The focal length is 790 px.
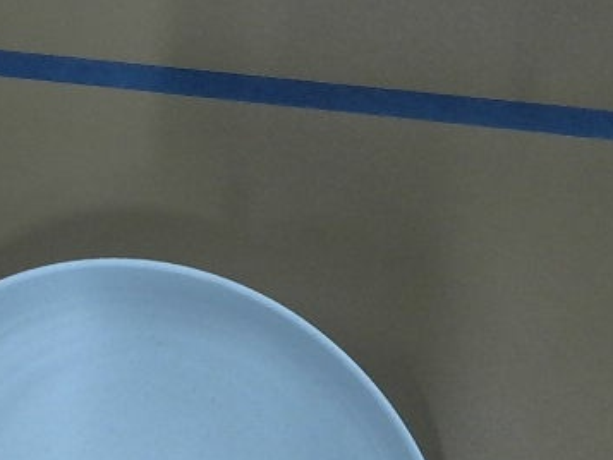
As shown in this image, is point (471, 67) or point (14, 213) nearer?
point (471, 67)

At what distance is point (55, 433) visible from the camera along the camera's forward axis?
0.993ft

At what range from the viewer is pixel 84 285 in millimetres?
282

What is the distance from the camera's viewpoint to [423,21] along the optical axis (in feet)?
0.92

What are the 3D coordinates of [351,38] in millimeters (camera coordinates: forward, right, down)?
(283, 16, -69)

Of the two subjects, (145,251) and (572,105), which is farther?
(145,251)

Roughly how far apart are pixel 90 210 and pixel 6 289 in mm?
42

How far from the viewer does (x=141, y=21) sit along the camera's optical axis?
29.0cm

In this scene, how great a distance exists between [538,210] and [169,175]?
0.440ft

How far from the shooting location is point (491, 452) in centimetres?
29.1

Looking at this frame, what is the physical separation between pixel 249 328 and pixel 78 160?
3.60 inches

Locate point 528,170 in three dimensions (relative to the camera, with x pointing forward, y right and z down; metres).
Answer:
(0.280, 0.078, -0.021)

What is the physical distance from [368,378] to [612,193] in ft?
0.35

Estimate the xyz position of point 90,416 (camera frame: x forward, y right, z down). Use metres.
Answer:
(0.301, -0.080, 0.069)

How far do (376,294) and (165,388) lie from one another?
0.09 m

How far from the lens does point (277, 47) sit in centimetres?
28.6

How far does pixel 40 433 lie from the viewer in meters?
0.30

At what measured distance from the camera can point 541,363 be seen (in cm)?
28.6

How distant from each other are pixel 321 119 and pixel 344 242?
0.05 m

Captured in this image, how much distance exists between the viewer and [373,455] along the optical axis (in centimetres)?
28.1
